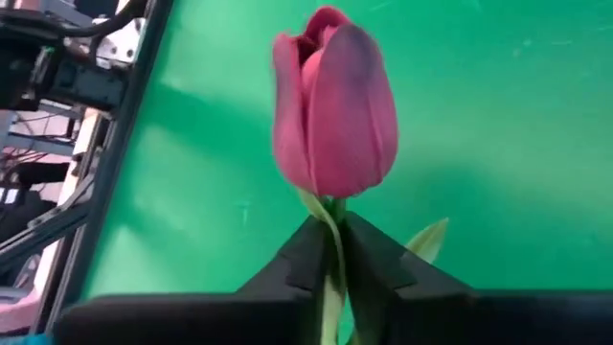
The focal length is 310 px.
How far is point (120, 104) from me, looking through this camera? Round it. I'd say 14 in.
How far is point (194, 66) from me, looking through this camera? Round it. I'd say 12 in.
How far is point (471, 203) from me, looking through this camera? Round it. I'd say 5 in.
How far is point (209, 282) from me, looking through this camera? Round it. I'd say 9 in.
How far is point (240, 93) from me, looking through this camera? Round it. I'd say 10 in.
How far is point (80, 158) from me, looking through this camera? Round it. I'd say 16 in.
